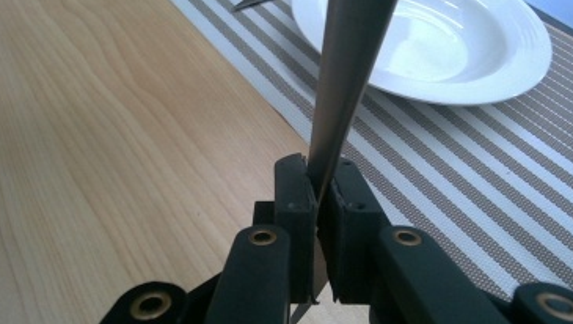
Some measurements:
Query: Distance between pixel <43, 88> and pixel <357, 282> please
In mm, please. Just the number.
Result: 281
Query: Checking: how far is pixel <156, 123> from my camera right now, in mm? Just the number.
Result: 244
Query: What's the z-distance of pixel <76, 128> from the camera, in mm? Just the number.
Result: 238
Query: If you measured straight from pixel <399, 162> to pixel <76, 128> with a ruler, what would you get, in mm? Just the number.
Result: 229
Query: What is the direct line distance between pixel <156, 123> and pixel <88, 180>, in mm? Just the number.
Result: 59
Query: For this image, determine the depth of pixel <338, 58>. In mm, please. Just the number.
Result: 63
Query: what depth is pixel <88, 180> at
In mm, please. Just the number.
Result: 215
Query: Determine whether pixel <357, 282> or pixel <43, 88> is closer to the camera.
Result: pixel <357, 282>
